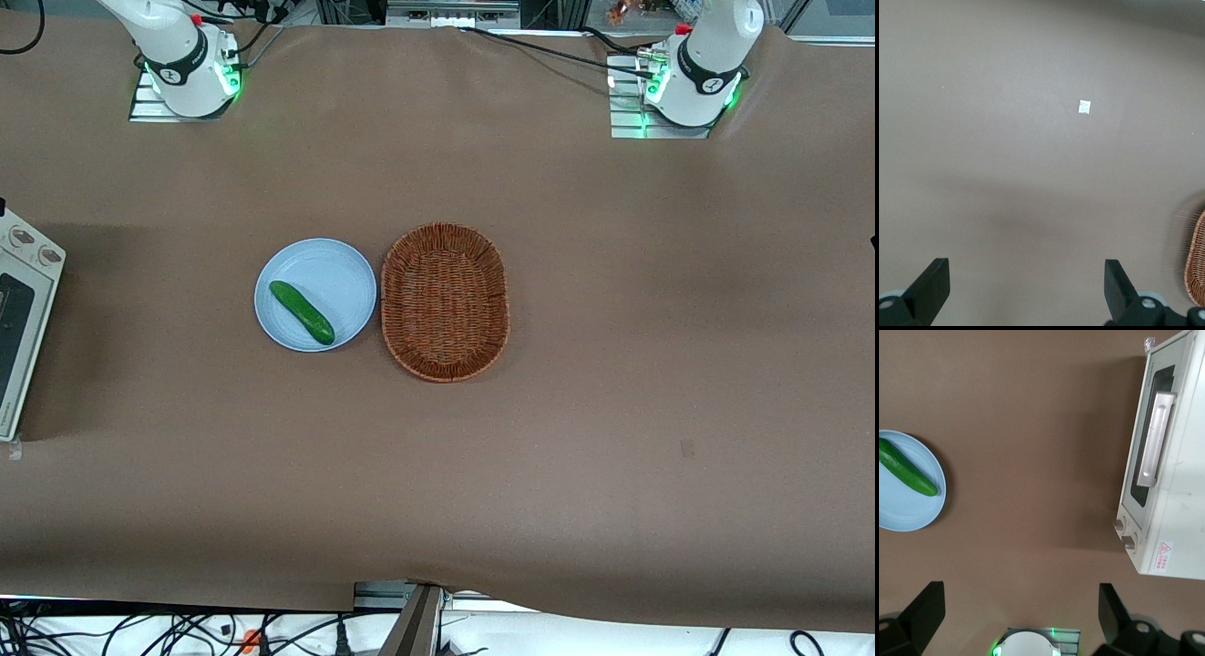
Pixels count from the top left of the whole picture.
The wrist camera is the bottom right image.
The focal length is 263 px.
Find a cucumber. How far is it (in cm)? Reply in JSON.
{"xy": [903, 465], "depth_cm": 53.7}
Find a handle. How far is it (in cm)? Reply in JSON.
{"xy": [1156, 439], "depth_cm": 36.7}
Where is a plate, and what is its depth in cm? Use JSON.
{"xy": [890, 510], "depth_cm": 60.1}
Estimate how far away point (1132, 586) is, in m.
0.67
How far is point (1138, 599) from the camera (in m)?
0.68
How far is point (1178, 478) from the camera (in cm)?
36.6
